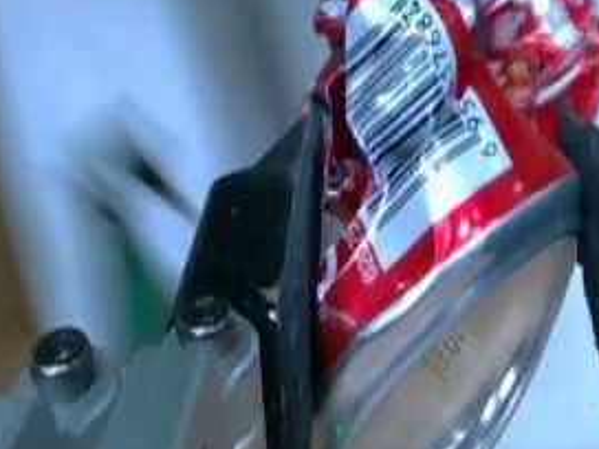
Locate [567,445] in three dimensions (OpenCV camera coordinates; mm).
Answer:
(191, 119, 503)

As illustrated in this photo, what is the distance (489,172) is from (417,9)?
29 millimetres

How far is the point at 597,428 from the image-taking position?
1.617 ft

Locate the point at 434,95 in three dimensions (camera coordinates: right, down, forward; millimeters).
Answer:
(25, -18, 130)

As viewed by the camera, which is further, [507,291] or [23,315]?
[23,315]

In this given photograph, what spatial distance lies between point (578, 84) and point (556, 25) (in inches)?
0.41

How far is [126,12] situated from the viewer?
0.659 metres

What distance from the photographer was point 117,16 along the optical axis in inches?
25.99

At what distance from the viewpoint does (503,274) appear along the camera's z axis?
121 millimetres

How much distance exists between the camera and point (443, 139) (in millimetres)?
127

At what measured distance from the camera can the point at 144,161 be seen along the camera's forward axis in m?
0.616

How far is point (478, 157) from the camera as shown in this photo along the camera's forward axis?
0.407ft

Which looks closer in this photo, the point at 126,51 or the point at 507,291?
the point at 507,291

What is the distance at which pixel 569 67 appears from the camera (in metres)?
0.142

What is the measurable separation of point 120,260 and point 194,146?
0.125 m

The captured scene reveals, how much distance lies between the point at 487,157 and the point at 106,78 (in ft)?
1.967

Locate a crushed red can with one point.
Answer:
[428, 234]
